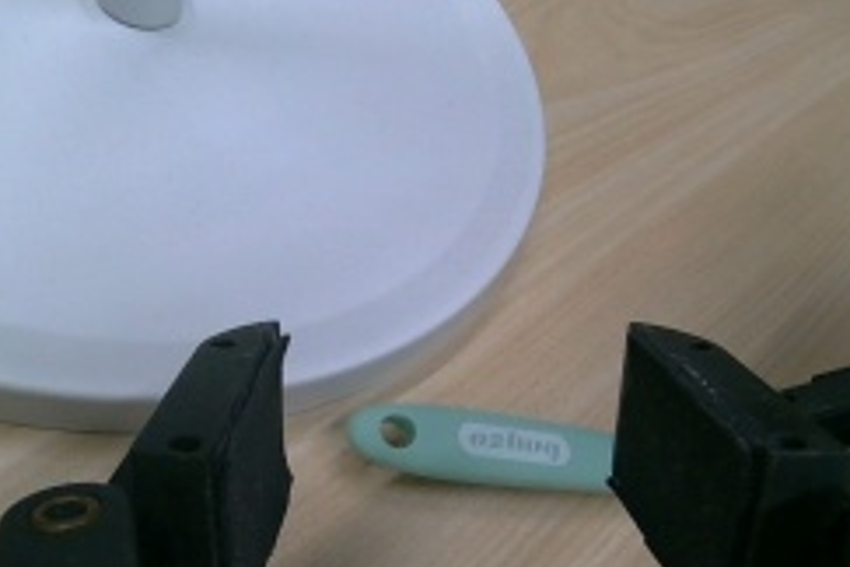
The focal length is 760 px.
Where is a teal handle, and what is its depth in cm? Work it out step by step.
Location: (449, 446)
Edges: (475, 480), (482, 414)
Span in pixels = √((482 − 475)² + (480 − 414)²) = 66 px
Real span ≈ 1.3 cm
Depth = focal length × real span ÷ span in pixels = 760 × 1.3 ÷ 66 = 15.0 cm
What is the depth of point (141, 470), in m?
0.07
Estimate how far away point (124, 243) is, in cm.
14.4
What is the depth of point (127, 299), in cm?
13.8
